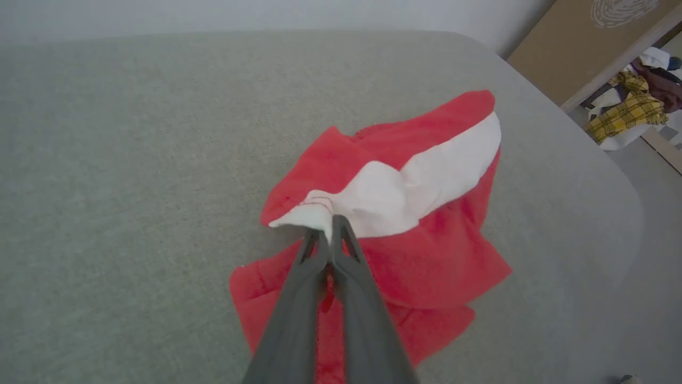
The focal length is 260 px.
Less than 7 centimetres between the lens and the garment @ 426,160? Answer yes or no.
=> no
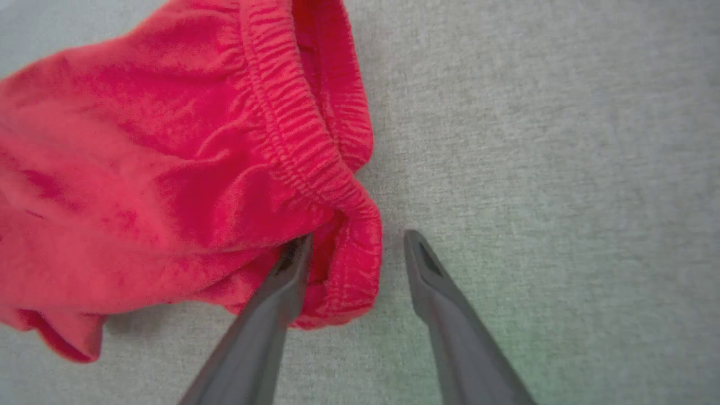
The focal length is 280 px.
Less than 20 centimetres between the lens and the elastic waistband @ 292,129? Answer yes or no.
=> yes
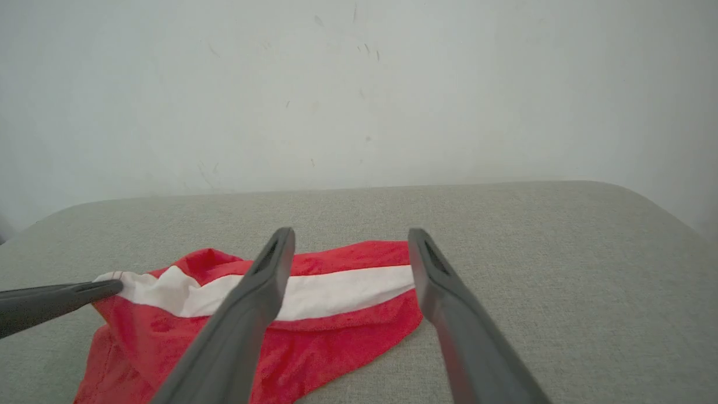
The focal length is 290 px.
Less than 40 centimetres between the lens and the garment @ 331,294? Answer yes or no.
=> yes
